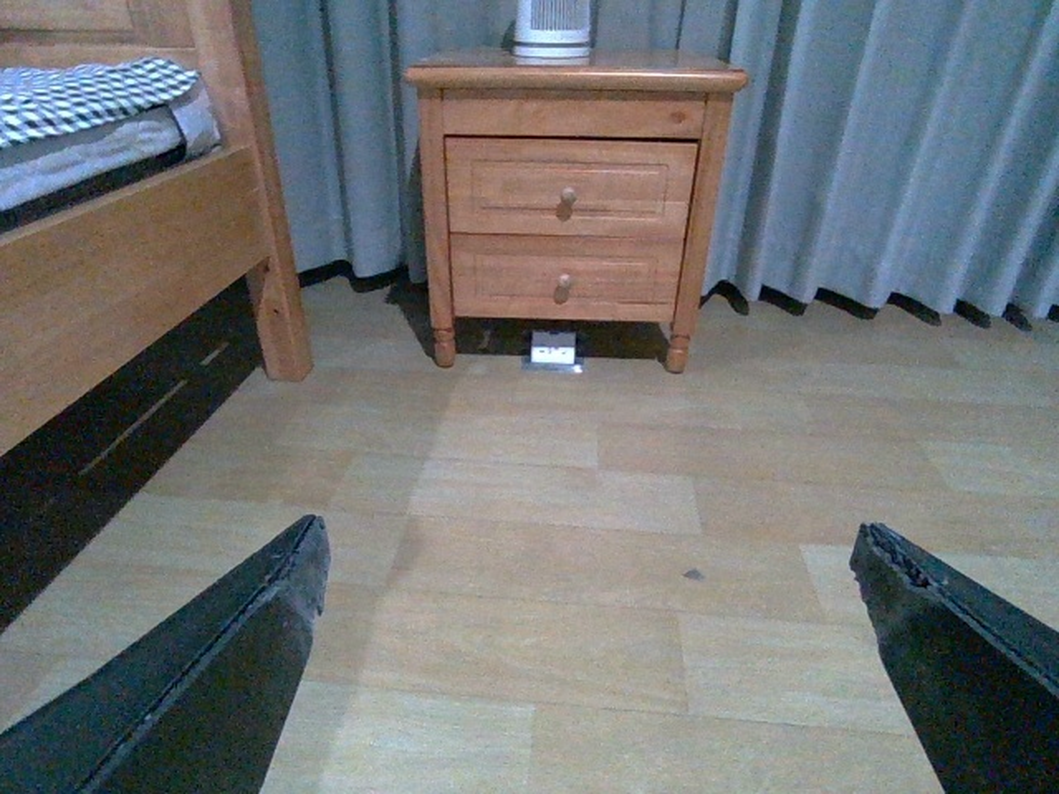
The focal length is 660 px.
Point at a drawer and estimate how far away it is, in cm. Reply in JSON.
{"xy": [513, 186], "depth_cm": 101.4}
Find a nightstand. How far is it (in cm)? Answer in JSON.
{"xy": [571, 174], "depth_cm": 100.1}
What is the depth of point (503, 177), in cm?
100.9
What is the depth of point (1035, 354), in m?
1.293
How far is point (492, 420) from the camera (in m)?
1.067
